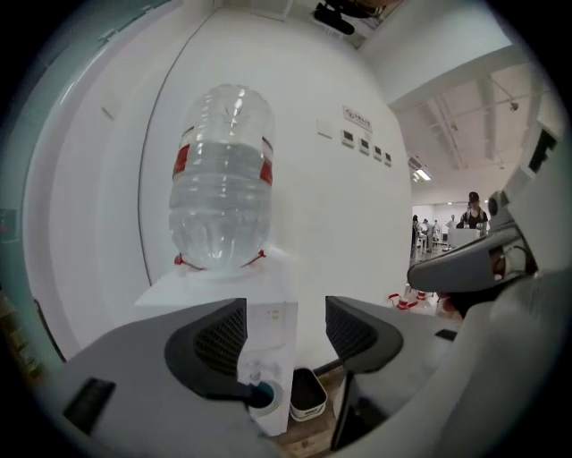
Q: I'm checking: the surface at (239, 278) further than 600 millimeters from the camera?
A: no
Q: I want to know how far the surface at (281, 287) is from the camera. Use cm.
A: approximately 26.2 centimeters
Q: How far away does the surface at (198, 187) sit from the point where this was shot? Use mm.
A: approximately 209 millimeters
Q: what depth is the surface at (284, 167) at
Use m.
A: approximately 0.517 meters
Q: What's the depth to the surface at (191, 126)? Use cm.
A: approximately 20.6 centimeters
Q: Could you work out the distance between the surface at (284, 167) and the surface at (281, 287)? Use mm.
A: approximately 450 millimeters
